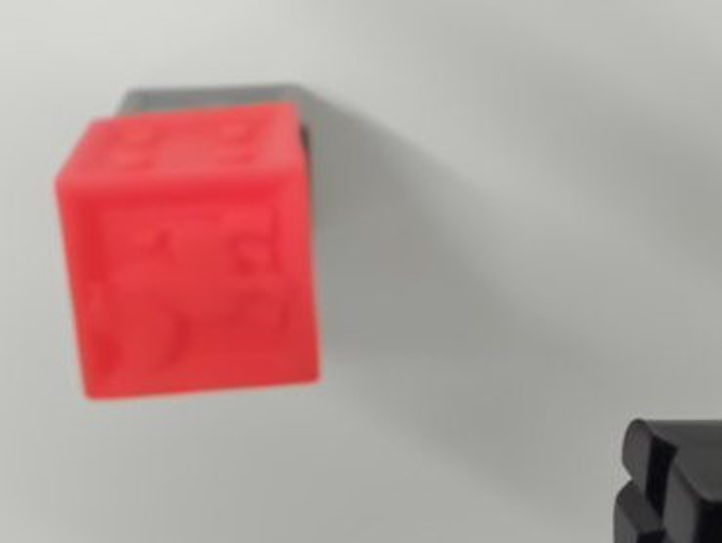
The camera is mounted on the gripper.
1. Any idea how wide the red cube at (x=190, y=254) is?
around 0.053 meters
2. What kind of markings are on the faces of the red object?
Its faces have blurry raised shapes moulded into them, in the same colour as the rest of it.
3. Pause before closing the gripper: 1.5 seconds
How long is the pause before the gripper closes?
The pause before the gripper closes is 1.5 seconds.
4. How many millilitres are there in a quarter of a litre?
250 millilitres
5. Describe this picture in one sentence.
A red toy block with moulded faces is seen over a plain pale grey surface, with part of a black gripper in the bottom right corner.
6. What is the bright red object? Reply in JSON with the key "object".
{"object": "cube"}
